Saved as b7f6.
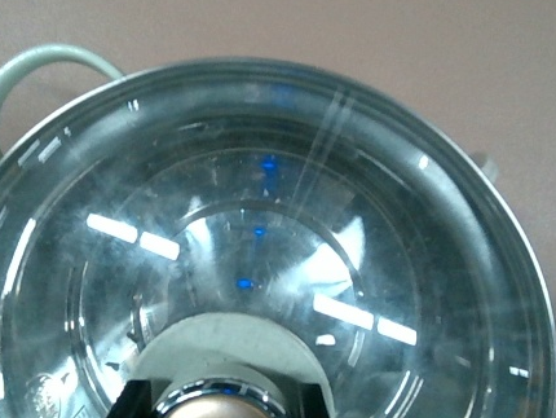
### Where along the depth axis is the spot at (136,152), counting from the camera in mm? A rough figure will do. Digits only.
218

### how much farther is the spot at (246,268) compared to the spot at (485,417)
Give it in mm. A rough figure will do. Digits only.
47

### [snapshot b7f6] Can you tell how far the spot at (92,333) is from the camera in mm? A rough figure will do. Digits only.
257

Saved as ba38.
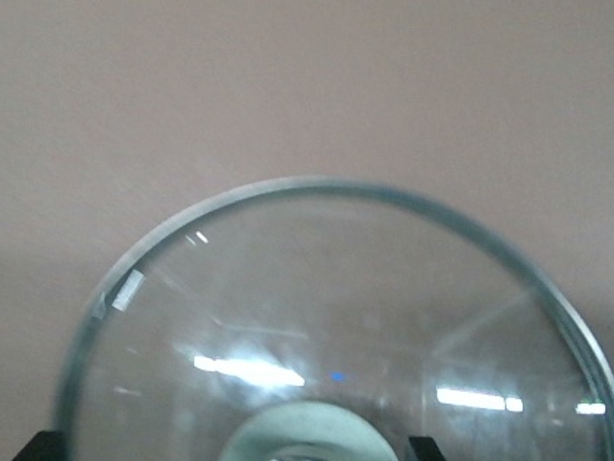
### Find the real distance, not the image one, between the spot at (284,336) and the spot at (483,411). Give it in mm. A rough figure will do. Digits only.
87

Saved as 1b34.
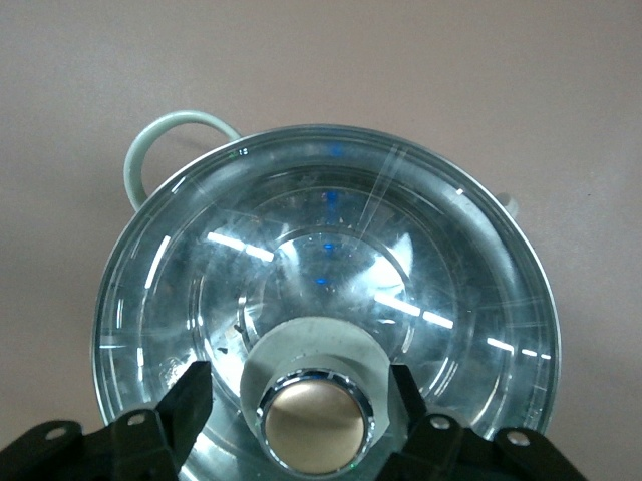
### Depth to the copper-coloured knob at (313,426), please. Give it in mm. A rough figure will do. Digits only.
141

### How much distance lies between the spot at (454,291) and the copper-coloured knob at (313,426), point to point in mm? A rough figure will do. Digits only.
146

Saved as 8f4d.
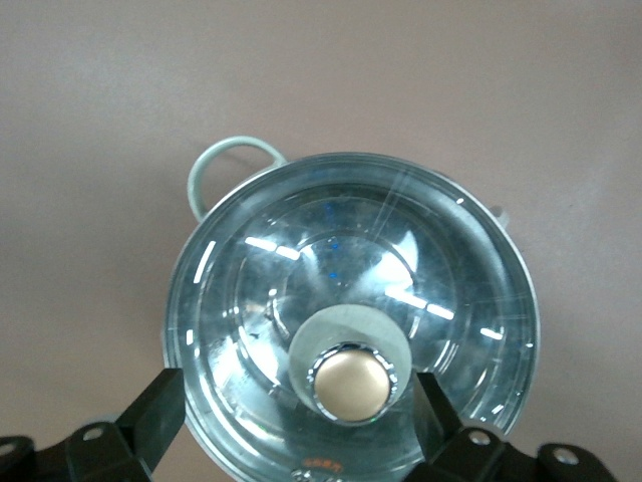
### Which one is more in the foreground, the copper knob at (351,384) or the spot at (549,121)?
copper knob at (351,384)

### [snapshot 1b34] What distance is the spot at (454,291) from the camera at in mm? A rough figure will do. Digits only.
252

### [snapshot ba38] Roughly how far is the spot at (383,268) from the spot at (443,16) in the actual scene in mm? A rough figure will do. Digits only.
110

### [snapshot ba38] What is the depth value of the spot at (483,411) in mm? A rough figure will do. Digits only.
233

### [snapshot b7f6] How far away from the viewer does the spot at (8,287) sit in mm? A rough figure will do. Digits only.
208

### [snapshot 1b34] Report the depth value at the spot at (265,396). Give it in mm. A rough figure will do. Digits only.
142

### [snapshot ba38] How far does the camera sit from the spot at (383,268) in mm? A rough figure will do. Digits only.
243

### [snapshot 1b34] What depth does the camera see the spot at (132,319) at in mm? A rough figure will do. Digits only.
210

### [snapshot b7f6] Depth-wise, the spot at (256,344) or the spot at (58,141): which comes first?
spot at (256,344)

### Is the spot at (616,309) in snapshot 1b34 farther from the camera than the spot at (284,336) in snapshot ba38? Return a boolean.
true

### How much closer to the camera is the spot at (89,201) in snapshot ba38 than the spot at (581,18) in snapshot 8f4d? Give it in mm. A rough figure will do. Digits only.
93

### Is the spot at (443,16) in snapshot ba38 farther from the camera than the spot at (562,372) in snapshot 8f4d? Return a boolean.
false

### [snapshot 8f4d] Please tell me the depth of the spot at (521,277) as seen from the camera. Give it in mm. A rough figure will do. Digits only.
246

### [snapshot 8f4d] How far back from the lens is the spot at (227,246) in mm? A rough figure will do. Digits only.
258

